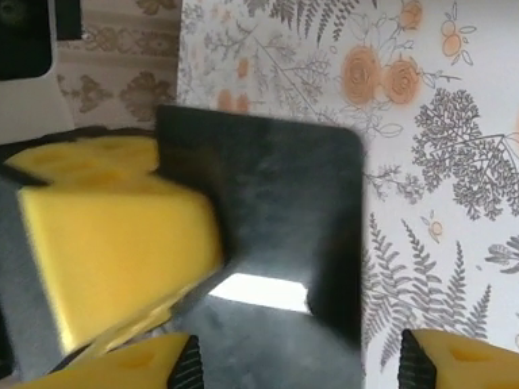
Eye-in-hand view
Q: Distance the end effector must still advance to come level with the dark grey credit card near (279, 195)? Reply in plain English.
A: The fingertips would come level with the dark grey credit card near (279, 195) after a forward move of 13 millimetres.
